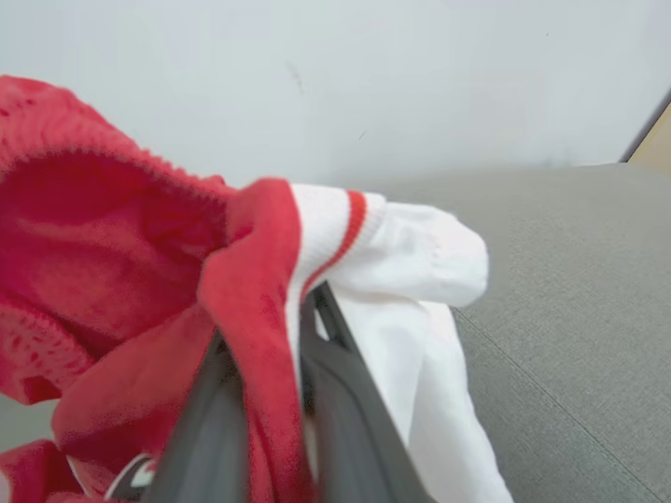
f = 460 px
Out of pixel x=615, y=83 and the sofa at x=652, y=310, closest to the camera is the sofa at x=652, y=310.
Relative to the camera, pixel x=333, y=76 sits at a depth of 0.605 m.
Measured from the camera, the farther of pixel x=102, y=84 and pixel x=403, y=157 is pixel x=403, y=157.
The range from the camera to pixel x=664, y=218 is 0.721 m.
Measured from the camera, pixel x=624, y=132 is 1.429 m away.
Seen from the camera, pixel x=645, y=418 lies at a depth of 0.409 m.
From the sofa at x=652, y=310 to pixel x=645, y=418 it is 0.149 m.
